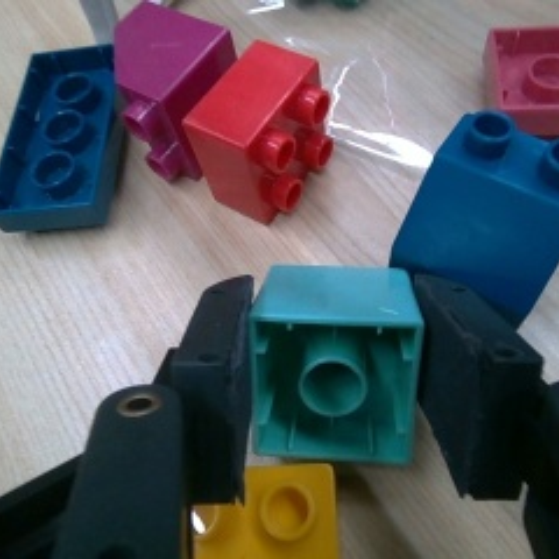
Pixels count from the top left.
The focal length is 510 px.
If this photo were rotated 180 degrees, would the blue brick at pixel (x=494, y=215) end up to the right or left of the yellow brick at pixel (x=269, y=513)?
Left
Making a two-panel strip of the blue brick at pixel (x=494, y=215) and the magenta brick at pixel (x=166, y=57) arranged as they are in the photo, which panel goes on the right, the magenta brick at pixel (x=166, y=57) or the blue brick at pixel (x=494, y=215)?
The blue brick
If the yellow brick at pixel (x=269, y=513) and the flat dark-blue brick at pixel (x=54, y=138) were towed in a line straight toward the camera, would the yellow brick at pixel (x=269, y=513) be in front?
Yes
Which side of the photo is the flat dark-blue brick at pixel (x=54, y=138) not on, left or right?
Right
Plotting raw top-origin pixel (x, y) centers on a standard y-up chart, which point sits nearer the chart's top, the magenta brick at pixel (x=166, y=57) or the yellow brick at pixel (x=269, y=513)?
The yellow brick
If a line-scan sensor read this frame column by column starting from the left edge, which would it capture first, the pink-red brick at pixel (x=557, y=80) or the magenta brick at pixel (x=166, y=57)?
The magenta brick
